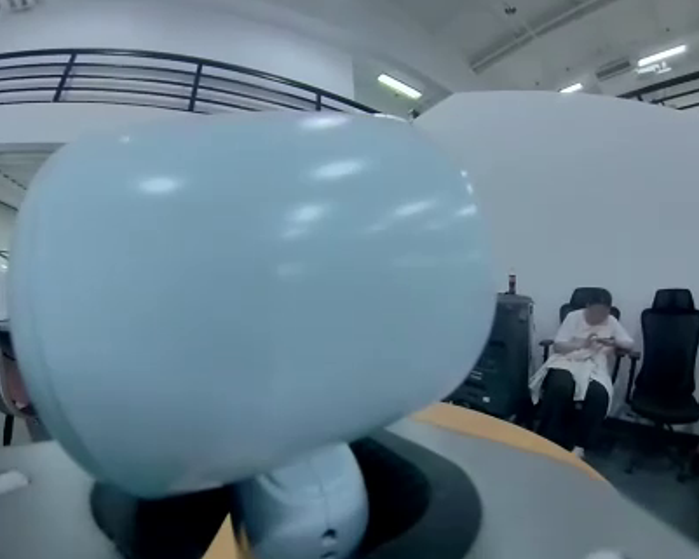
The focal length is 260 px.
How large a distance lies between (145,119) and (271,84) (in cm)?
143.1

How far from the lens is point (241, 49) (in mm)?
2300

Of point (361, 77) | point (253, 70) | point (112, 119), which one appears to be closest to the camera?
point (112, 119)

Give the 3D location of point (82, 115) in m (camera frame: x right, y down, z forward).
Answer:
(-2.240, -1.473, 1.335)

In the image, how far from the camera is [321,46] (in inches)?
116.01

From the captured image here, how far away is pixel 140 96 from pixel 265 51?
5.333ft

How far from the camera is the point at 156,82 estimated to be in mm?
1749

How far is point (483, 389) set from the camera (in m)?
1.849

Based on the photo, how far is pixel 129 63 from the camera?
1560mm

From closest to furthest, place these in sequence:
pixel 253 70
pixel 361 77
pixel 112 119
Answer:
pixel 112 119 < pixel 253 70 < pixel 361 77

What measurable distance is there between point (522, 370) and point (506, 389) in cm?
21.0

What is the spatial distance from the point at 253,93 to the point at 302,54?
3.614 feet

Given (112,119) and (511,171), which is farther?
(511,171)

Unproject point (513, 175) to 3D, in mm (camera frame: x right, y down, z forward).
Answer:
(1587, -972, 2300)

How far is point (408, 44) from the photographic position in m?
3.458

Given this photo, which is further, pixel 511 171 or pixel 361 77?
pixel 361 77

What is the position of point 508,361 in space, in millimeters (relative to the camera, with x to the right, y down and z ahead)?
(1159, 580, 1785)

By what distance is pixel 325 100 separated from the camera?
111.80 inches

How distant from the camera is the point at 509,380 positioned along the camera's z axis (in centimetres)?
175.8

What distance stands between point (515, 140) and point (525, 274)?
4.185 ft

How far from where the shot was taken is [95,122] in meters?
1.413

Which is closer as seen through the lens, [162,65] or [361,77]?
[162,65]

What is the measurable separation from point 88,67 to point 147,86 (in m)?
0.696
